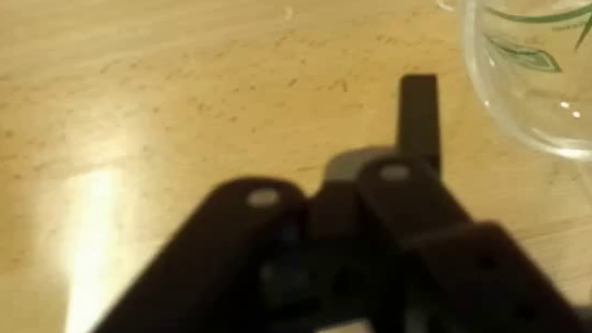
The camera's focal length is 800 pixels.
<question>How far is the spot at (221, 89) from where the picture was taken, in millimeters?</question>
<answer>around 315 millimeters</answer>
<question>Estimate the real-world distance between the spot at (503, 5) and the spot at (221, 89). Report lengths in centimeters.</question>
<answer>around 11.6 centimeters</answer>
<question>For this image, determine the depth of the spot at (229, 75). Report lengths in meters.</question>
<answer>around 0.313 meters</answer>
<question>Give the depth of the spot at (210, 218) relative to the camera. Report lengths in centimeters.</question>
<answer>around 11.4 centimeters</answer>
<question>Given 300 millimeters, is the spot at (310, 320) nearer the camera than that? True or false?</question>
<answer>true</answer>
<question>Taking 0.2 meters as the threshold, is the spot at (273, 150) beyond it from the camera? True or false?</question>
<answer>true</answer>
